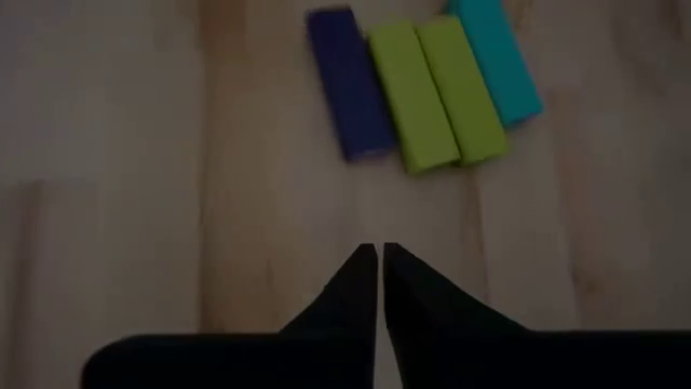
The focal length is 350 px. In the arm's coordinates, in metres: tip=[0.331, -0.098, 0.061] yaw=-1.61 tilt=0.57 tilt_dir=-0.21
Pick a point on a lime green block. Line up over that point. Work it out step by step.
Lime green block: at (425, 133)
Spot straight below the gripper: (355, 264)
Gap right in the picture ~ 0.033 m
Gap up in the picture ~ 0.061 m
Picture right, in the arm's axes = (cos(yaw), sin(yaw)) = (cos(-1.61), sin(-1.61)) = (-0.039, -0.999)
Picture up, in the arm's axes = (-sin(yaw), cos(yaw)) = (0.999, -0.039)
Move = gap right * picture right + gap up * picture up = 0.033 * (-0.039, -0.999) + 0.061 * (0.999, -0.039) = (0.060, -0.035) m
Goal = tip + move = (0.331, -0.098) + (0.060, -0.035) = (0.391, -0.133) m
Length of the move = sqrt(0.060**2 + (-0.035)**2) = 0.069 m
Lined up already (within 0.02 m)? 0.069 >= 0.02, so no
